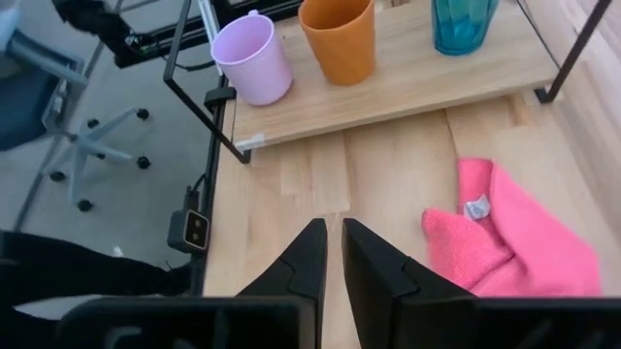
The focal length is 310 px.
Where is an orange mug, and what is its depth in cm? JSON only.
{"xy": [328, 30], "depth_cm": 34.7}
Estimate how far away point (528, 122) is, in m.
0.379
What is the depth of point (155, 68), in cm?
206.4
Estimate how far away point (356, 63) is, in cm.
39.4
